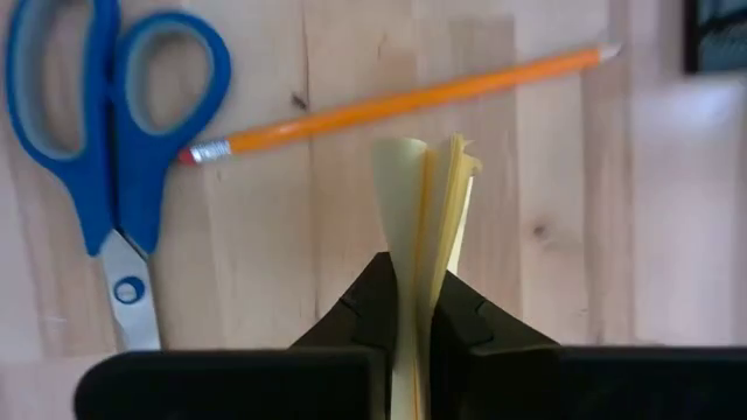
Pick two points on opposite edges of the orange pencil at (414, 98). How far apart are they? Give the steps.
True size ≈ 19.0 cm
Edge pixels: (177, 159), (618, 47)
Apparent size = √((618 - 177)² + (159 - 47)²) = 455 px
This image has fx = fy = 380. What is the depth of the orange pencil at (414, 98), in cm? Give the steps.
Depth = focal length × true size / apparent size = 380 × 19.0 / 455 = 15.9 cm
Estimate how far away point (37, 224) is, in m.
0.15
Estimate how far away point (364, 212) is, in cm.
16.0
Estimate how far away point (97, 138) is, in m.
0.14
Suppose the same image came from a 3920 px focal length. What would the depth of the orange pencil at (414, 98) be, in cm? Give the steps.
Depth = focal length × true size / apparent size = 3920 × 19.0 / 455 = 163.7 cm
